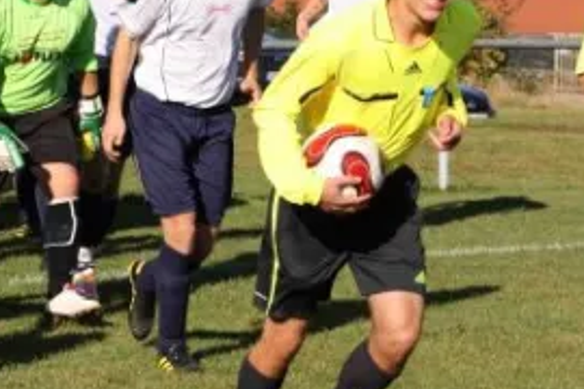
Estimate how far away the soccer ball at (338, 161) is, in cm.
633.2
